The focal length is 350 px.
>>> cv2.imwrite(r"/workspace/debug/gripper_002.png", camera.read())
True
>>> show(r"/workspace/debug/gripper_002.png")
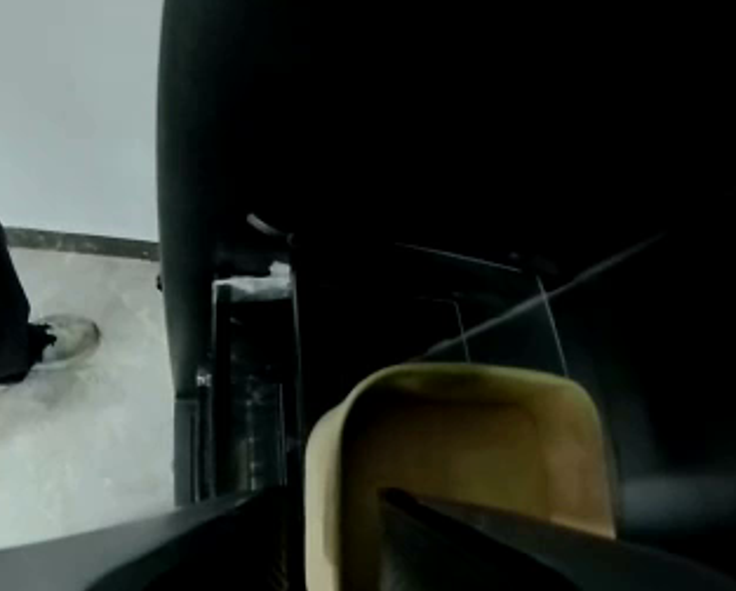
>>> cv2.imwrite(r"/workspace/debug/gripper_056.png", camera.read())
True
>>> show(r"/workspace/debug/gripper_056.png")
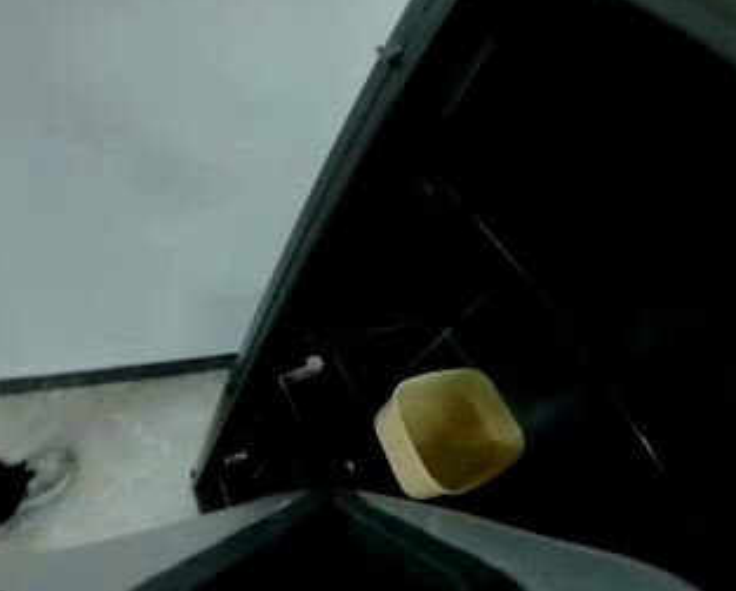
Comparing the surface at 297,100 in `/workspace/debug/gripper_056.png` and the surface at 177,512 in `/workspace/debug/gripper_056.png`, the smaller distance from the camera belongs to the surface at 297,100 in `/workspace/debug/gripper_056.png`.
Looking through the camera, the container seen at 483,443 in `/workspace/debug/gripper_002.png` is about 154 millimetres away.
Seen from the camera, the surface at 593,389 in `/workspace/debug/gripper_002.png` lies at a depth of 254 millimetres.
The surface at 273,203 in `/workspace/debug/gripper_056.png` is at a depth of 678 millimetres.
